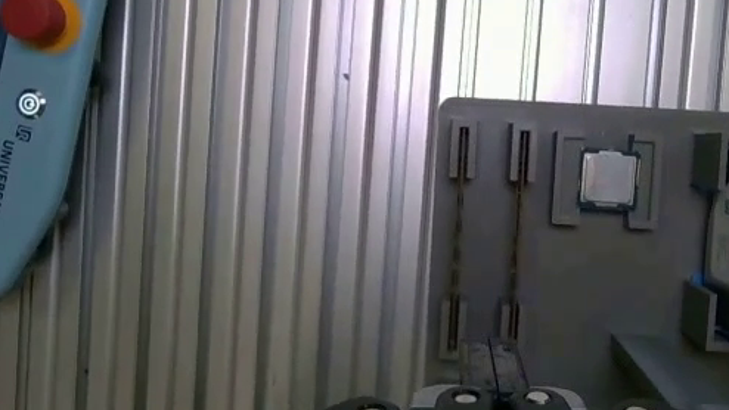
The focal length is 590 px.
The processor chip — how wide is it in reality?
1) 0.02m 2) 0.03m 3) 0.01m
2) 0.03m

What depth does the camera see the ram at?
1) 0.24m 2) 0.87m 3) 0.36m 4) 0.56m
3) 0.36m

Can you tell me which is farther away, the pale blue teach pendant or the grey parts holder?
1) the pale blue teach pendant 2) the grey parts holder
2) the grey parts holder

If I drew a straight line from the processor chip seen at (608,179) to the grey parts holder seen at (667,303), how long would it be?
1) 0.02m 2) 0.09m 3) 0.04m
2) 0.09m

